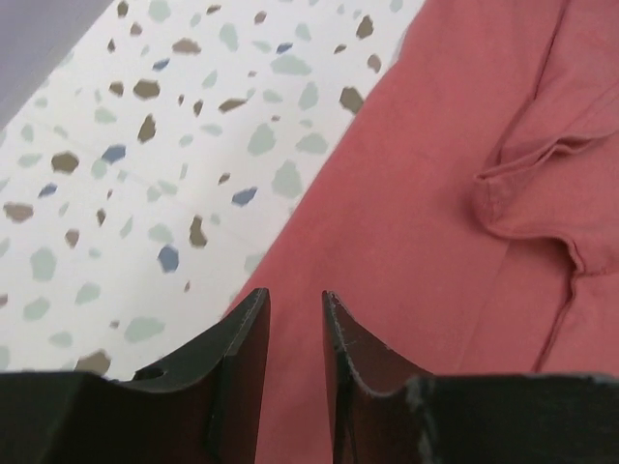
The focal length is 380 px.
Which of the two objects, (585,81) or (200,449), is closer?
(200,449)

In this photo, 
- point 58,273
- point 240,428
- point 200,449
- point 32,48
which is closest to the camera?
point 200,449

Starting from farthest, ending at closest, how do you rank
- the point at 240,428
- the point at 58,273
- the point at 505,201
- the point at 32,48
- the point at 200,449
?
1. the point at 32,48
2. the point at 58,273
3. the point at 505,201
4. the point at 240,428
5. the point at 200,449

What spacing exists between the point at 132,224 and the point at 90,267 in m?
0.034

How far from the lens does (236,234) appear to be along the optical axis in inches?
8.60

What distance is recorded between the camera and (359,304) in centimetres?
20.3

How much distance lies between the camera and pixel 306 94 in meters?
0.241

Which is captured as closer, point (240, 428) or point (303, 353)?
point (240, 428)

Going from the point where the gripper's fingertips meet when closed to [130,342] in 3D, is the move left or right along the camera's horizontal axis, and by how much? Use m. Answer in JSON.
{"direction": "left", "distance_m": 0.094}

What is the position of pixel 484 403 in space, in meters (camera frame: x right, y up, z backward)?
(0.014, -0.014, -0.032)

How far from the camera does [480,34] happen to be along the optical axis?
0.239 meters

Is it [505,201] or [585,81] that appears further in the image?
[585,81]

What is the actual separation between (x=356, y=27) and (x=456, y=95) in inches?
3.31

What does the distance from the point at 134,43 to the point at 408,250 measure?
0.234m

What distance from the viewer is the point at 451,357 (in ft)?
0.635

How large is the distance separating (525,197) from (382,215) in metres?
0.082

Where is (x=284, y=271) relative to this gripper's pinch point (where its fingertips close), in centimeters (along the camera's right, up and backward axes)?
(-0.9, 0.5, -5.8)

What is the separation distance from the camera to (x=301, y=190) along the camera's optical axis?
0.736ft

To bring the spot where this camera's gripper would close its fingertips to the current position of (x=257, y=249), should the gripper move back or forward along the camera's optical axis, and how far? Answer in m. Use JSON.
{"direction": "forward", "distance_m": 0.067}

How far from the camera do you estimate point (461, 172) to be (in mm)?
218

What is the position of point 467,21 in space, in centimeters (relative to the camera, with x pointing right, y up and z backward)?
(9.8, 13.8, -24.2)

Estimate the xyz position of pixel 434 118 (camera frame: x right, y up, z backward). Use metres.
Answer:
(0.071, 0.070, -0.225)

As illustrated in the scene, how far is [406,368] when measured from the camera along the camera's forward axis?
76 mm

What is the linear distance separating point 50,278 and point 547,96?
309 mm

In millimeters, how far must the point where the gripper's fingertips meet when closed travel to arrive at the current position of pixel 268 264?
63

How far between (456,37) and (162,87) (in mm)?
194

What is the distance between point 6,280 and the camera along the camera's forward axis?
219mm
